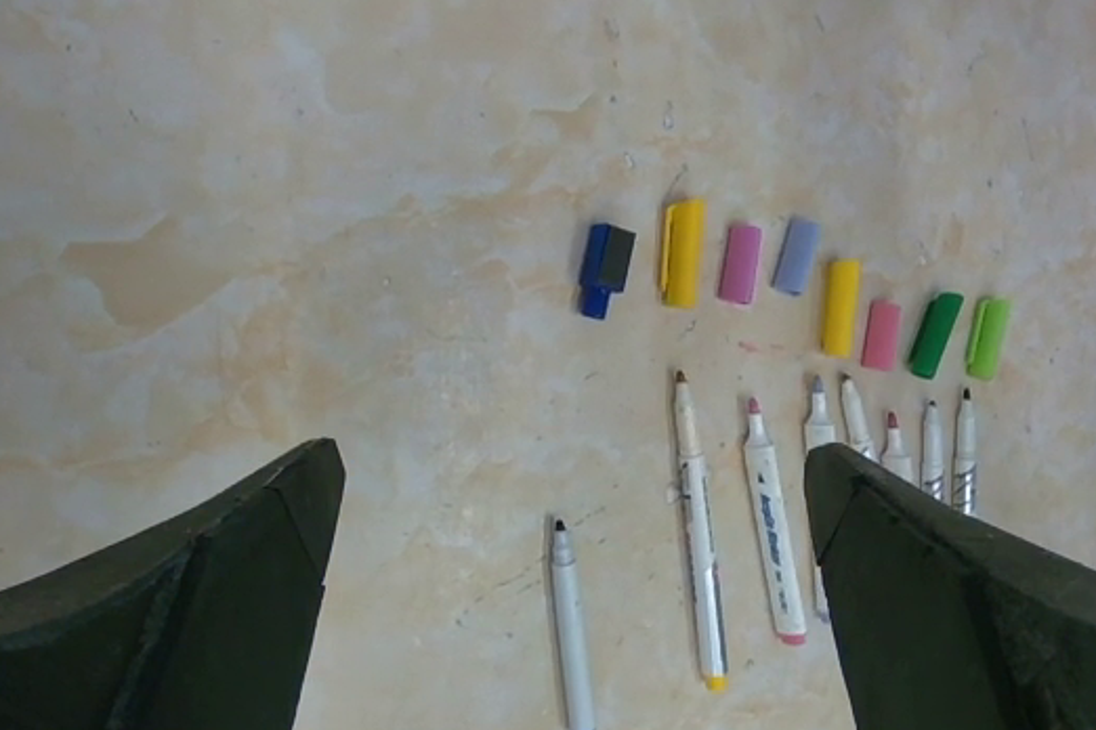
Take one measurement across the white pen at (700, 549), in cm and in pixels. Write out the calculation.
True size: about 13.1 cm
Opposite edges: (681, 371), (716, 688)
Size in pixels = sqrt((716 - 681)^2 + (688 - 371)^2) = 319 px
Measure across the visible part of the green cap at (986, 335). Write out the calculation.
True size: about 4.0 cm
Opposite edges: (978, 376), (995, 299)
Size in pixels = sqrt((995 - 978)^2 + (376 - 299)^2) = 79 px
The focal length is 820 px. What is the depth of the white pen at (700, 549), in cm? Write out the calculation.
Depth = focal length * true size / size in pixels = 820 * 13.1 / 319 = 33.7 cm
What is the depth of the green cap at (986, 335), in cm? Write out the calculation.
Depth = focal length * true size / size in pixels = 820 * 4.0 / 79 = 41.5 cm
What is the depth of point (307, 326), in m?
0.252
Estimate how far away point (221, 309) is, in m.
0.240
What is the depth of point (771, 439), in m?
0.348
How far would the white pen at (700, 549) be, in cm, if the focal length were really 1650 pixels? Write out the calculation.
Depth = focal length * true size / size in pixels = 1650 * 13.1 / 319 = 67.8 cm
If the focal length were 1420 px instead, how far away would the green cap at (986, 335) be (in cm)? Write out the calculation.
Depth = focal length * true size / size in pixels = 1420 * 4.0 / 79 = 71.9 cm
